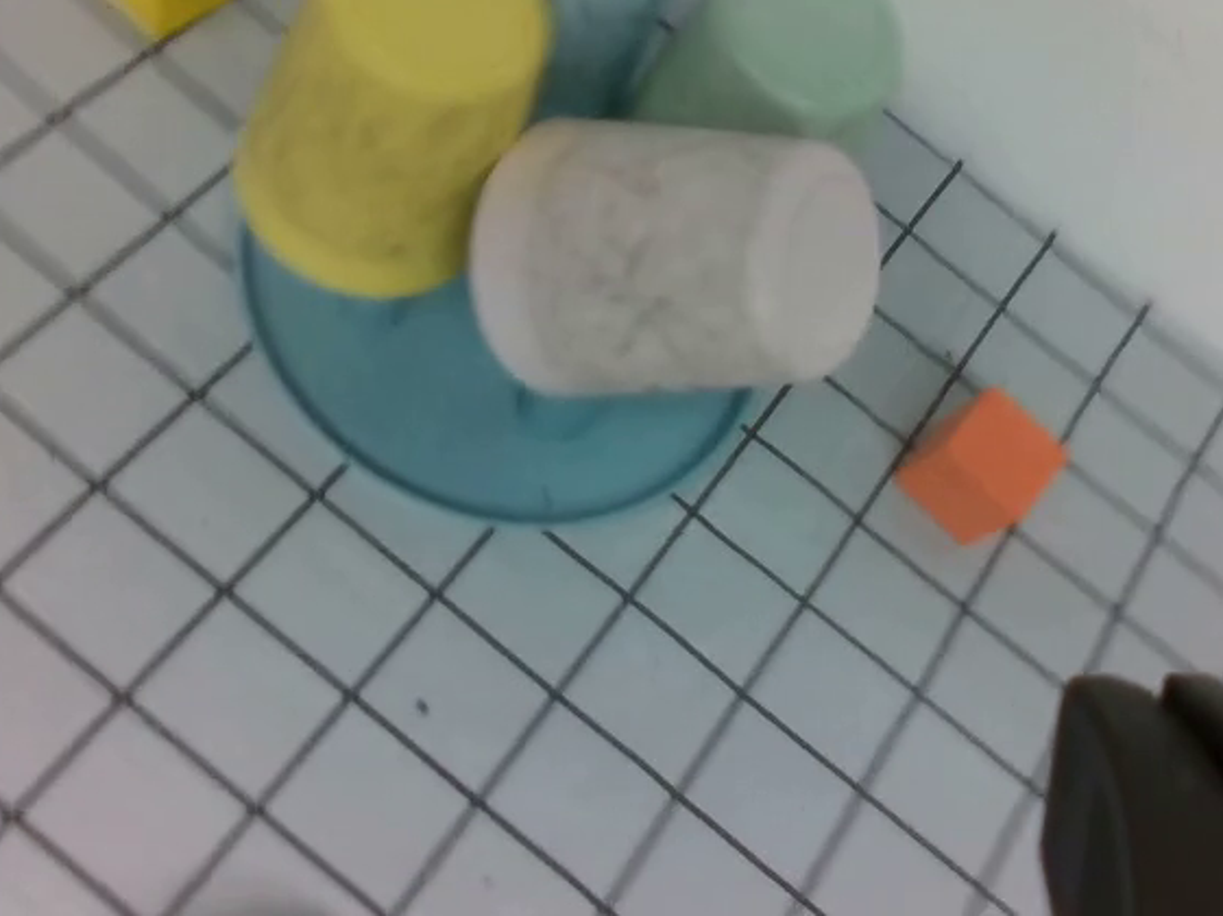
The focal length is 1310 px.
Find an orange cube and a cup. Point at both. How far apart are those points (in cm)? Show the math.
Orange cube: pixel (979, 461), depth ~ 46.5 cm
Cup: pixel (672, 260), depth ~ 32.2 cm
Gap in the image plane ~ 12.7 cm
Depth gap = 46.5 - 32.2 = 14.3 cm
Total distance = sqrt(gap in the image plane**2 + depth gap**2) = sqrt(12.7**2 + 14.3**2) = 19.1 cm
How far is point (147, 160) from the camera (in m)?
0.451
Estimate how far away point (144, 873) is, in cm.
36.4
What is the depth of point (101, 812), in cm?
36.7
